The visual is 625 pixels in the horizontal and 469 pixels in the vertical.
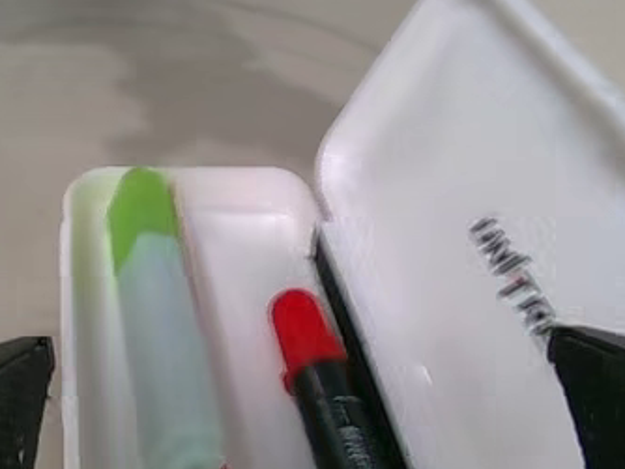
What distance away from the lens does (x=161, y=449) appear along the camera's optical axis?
0.196 m

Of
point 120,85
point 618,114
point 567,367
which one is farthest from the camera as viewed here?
point 120,85

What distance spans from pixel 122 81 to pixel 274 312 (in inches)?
6.80

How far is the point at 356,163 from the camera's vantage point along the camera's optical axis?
259 millimetres

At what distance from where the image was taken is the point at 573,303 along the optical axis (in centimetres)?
16.8

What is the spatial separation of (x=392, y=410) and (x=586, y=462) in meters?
0.111

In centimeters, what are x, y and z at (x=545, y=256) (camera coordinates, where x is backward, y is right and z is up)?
(-17.8, 5.4, -0.6)

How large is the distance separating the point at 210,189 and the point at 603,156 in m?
0.143

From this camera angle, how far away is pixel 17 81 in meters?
0.332

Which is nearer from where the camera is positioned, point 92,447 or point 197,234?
point 92,447

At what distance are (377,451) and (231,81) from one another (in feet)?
0.755

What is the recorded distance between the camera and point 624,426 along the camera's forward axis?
8.6 centimetres

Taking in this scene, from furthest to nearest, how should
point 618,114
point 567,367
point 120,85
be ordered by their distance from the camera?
1. point 120,85
2. point 618,114
3. point 567,367

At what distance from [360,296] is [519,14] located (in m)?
0.091

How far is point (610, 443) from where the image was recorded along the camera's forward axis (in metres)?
0.089

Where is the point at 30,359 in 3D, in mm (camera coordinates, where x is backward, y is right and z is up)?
(-90, -36, -16)

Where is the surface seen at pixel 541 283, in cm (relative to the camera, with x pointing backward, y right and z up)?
(-17.7, 5.3, -1.2)

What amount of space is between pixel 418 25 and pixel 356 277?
0.082m

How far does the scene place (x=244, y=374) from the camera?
8.98 inches

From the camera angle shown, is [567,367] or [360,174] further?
[360,174]

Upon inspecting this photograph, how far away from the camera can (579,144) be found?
0.176 m

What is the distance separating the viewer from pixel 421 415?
204 millimetres
